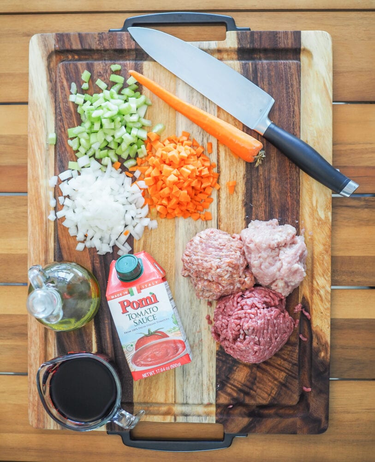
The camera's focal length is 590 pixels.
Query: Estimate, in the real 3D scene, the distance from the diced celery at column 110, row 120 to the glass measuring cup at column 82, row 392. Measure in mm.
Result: Roughly 324 mm
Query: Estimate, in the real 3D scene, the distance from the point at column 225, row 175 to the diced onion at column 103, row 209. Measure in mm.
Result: Roughly 155 mm
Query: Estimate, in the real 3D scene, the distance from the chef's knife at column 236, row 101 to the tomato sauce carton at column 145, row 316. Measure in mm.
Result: Roughly 278 mm
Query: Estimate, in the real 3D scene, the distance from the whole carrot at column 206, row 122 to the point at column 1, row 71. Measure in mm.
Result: Roughly 272 mm
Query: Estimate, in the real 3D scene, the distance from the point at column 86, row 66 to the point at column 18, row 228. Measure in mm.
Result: Roughly 222 mm
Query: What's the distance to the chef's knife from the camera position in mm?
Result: Roughly 716 mm
